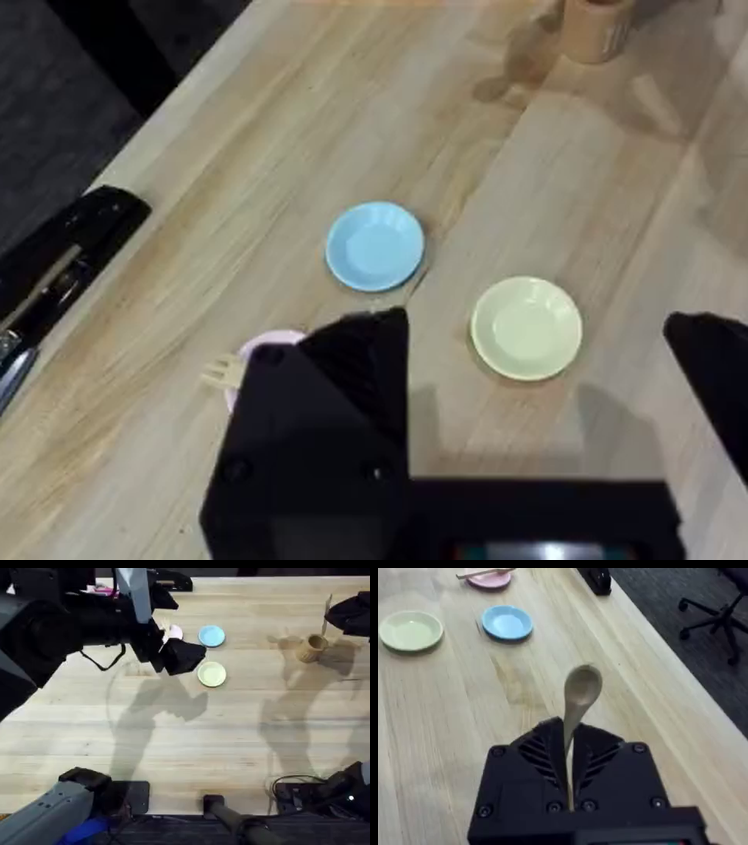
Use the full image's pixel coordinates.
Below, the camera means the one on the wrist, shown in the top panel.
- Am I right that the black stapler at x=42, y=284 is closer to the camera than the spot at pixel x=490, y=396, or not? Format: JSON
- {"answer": false}
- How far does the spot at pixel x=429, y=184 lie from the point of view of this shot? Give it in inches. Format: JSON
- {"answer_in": 18.9}
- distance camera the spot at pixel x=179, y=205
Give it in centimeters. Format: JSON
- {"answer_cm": 51.4}
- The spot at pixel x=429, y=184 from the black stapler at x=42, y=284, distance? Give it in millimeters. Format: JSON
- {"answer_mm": 321}
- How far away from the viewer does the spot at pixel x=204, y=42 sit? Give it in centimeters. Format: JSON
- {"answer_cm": 182.2}
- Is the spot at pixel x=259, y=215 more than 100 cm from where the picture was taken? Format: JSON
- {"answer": false}
